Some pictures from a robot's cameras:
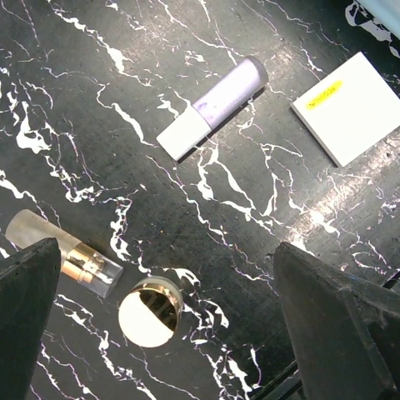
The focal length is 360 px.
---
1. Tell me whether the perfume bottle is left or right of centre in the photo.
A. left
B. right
A. left
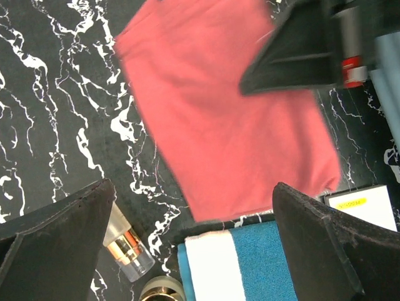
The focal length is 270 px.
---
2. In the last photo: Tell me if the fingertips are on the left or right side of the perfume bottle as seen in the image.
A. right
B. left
A. right
